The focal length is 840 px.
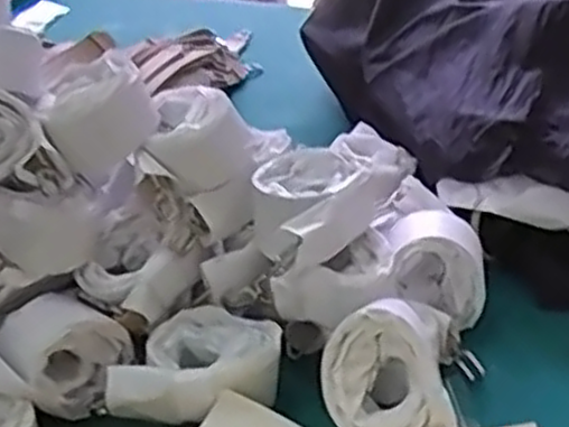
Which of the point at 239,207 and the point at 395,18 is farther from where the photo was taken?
the point at 395,18

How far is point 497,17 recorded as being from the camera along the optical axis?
877 millimetres

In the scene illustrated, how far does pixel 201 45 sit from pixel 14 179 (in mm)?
565

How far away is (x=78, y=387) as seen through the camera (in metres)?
0.615

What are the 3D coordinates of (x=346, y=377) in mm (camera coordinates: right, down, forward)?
(42, 109, 560)

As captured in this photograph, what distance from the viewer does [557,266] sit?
74.5 centimetres

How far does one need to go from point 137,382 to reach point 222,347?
63 millimetres

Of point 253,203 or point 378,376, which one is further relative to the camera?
point 253,203

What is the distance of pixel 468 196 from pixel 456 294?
11.4cm

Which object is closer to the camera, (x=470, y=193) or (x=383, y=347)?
(x=383, y=347)

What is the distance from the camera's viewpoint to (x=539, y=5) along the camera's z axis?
84.3 cm

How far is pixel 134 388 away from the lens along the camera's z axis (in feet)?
1.923

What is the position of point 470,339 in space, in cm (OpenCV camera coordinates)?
(15.0, 10.1, 66.3)

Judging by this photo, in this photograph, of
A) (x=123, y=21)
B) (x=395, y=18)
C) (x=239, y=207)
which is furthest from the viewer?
(x=123, y=21)

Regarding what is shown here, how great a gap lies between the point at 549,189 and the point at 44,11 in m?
1.000

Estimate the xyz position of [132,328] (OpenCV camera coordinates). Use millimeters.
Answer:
(-107, 83, 622)

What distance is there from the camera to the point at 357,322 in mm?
554

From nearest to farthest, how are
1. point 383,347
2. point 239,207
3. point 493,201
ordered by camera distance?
point 383,347 → point 239,207 → point 493,201

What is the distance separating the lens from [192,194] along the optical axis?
0.627m

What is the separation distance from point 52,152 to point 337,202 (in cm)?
19.5

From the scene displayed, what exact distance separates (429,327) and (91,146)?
27.3cm

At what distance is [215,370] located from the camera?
594 millimetres

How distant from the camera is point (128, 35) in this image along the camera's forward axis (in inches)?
53.34
